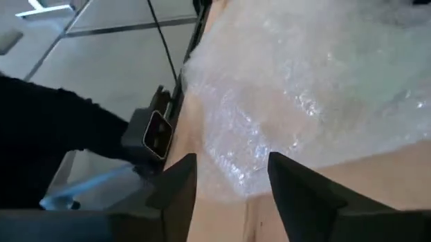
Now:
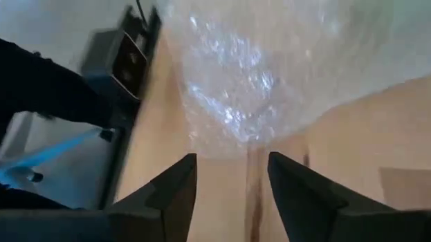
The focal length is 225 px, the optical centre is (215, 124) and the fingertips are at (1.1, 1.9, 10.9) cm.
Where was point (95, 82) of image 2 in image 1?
[132, 148]
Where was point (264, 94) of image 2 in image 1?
[262, 155]
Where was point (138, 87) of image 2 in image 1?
[165, 150]
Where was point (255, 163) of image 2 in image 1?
[253, 213]
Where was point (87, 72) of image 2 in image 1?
[125, 141]
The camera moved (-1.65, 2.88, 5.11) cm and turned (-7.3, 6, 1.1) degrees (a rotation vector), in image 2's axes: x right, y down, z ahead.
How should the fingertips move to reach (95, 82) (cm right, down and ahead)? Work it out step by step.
In image 1: (132, 148)
Lens distortion: small
Without the rotation = (132, 148) rotated by (7.3, -6, -1.1) degrees = (105, 122)
Parallax in y = 122 - 82 = 40 px
Pixels from centre = 122 - 124 = -2 px
Depth = (focal length * move down - pixels from centre * move ahead) / parallax = (225 * 2.88 - (-2) * 5.11) / 40 = (648 - (-10.22)) / 40 = 658.22 / 40 = 16.5 cm
Right of the camera = (x - centre x) * depth / focal length = (95 - 215) * 16.5 / 225 = -8.8 cm
Down from the camera = (y - centre y) * depth / focal length = (82 - 124) * 16.5 / 225 = -3.1 cm
Offset = (right, down, depth) - fingertips = (-8.8, -3.1, 16.5) - (1.1, 1.9, 10.9) = (-9.9, -5.0, 5.6) cm
Would the fingertips close on that exact spot? no
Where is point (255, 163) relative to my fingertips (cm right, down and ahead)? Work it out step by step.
In image 1: (253, 213)
Lens distortion: small
Without the rotation = (253, 213) rotated by (7.3, -6, -1.1) degrees = (229, 180)
Parallax in x = 229 - 255 = -26 px
Pixels from centre = 229 - 215 = 14 px
Depth = (focal length * move right - pixels from centre * move ahead) / parallax = (225 * (-1.65) - 14 * 5.11) / (-26) = (-371.25 - 71.54) / (-26) = -442.79 / (-26) = 17.0 cm
Right of the camera = (x - centre x) * depth / focal length = (255 - 215) * 17.0 / 225 = 3.0 cm
Down from the camera = (y - centre y) * depth / focal length = (163 - 124) * 17.0 / 225 = 2.9 cm
Offset = (right, down, depth) - fingertips = (3.0, 2.9, 17.0) - (1.1, 1.9, 10.9) = (1.9, 1.0, 6.1) cm
Would the fingertips close on that exact spot? no
